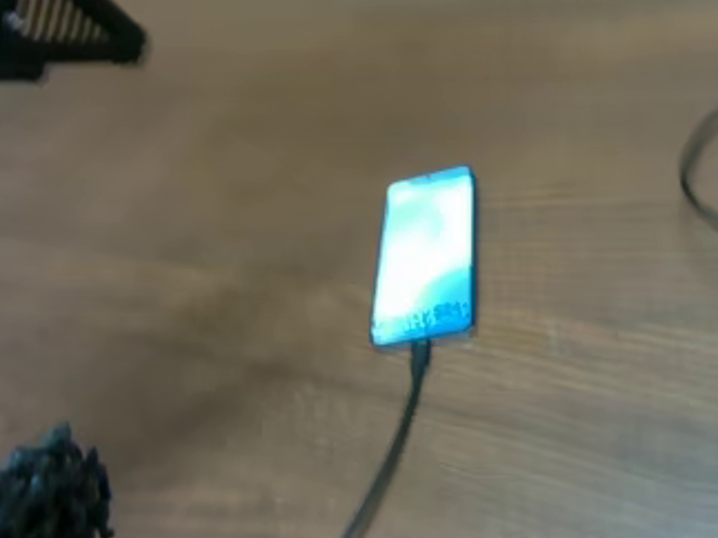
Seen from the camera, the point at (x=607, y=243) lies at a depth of 48.3 centimeters.
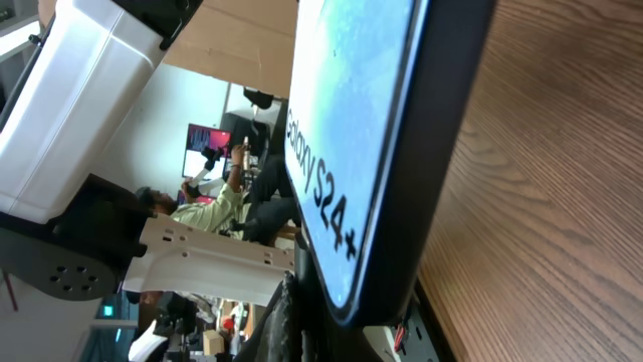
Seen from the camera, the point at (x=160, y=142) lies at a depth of 438.9 centimeters.
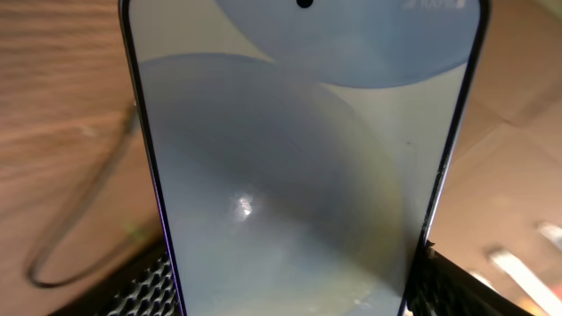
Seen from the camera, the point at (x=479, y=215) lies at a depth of 81.5 centimeters.
